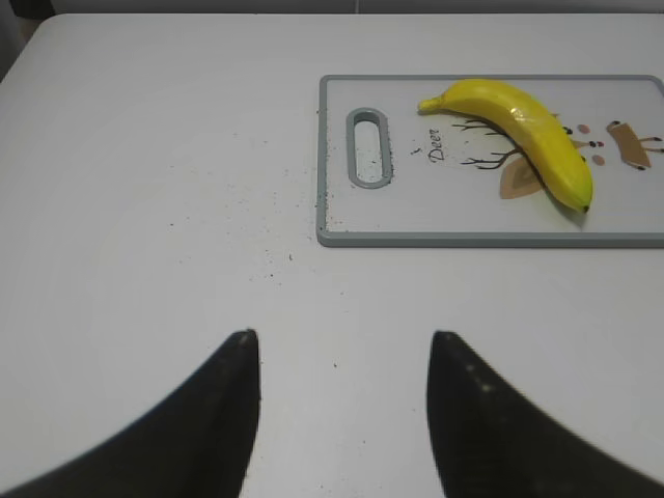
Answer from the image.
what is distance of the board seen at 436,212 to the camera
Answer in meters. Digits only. 0.429
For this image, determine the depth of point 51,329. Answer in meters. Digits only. 0.370
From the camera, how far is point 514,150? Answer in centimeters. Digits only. 47.2
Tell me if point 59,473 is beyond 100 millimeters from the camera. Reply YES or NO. NO
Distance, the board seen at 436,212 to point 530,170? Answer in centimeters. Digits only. 10.0
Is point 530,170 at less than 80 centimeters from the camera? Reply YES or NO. YES
